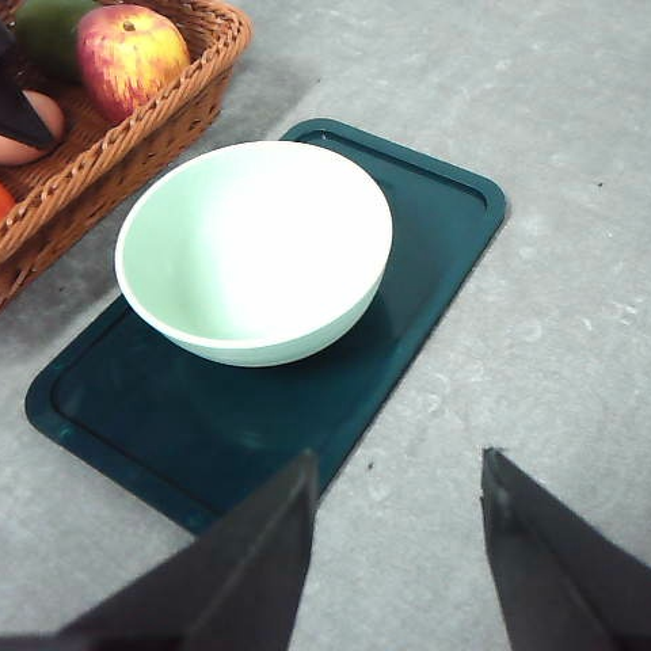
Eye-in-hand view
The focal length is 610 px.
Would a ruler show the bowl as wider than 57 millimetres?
yes
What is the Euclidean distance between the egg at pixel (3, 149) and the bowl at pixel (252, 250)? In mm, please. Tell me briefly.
~176 millimetres
